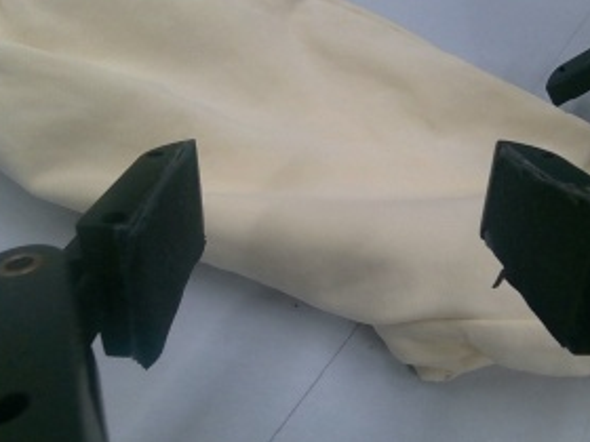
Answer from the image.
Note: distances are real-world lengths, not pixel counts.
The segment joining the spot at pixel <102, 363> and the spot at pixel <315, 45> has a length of 0.163 meters.
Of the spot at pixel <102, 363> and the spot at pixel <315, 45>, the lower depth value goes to the spot at pixel <102, 363>.
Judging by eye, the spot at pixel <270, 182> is 0.179 meters from the camera.
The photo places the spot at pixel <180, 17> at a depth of 0.196 meters.
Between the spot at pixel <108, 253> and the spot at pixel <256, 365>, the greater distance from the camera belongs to the spot at pixel <256, 365>.
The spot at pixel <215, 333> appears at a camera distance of 0.162 meters.
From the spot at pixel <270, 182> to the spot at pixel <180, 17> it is 0.084 meters.
